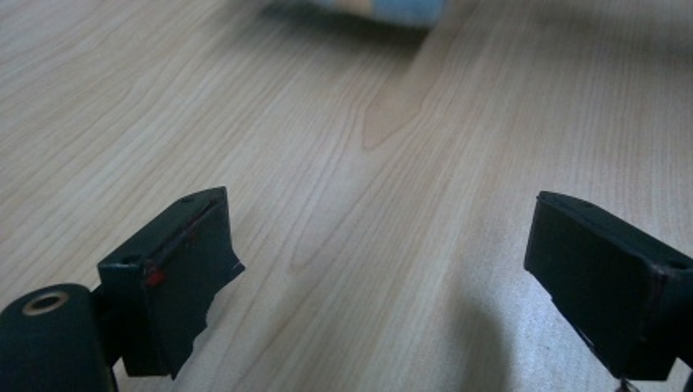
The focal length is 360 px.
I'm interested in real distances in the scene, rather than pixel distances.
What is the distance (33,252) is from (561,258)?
0.175m

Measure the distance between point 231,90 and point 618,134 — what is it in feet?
0.580

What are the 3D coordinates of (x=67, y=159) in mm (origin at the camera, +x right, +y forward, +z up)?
(-125, 158, 17)

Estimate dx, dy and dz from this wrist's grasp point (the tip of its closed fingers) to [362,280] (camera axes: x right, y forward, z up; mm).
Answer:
(-4, 6, -21)

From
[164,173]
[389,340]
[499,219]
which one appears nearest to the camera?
[389,340]

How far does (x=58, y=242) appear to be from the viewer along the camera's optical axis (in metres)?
0.134

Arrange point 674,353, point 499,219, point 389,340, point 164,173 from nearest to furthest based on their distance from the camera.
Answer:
point 674,353
point 389,340
point 499,219
point 164,173

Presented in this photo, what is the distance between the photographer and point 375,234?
128mm

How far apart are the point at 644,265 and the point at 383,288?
2.81 inches

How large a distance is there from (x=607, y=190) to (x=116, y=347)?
159 mm

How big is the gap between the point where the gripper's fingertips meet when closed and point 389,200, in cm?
2.5

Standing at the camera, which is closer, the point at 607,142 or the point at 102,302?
the point at 102,302

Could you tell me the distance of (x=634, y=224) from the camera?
125mm

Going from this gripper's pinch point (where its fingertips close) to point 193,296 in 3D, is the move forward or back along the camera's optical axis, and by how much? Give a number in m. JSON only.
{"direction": "back", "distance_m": 0.038}

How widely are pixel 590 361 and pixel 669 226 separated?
0.200 ft

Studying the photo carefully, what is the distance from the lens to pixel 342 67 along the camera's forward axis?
182 mm

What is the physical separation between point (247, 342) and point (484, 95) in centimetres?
14.4

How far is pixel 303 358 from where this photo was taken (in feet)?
0.350

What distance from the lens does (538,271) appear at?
9.0cm

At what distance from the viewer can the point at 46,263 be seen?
129 millimetres

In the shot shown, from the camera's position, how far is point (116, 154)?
158 millimetres

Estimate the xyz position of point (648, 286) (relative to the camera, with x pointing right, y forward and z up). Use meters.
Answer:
(0.051, 0.060, -0.015)

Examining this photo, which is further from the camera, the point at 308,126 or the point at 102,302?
the point at 308,126

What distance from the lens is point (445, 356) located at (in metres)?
0.105

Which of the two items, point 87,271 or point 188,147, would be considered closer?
point 87,271

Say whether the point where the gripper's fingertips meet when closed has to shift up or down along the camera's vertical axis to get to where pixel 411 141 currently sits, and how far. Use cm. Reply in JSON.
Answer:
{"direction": "up", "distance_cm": 3.1}

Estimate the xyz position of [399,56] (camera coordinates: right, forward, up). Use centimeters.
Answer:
(2.8, 18.5, 7.3)
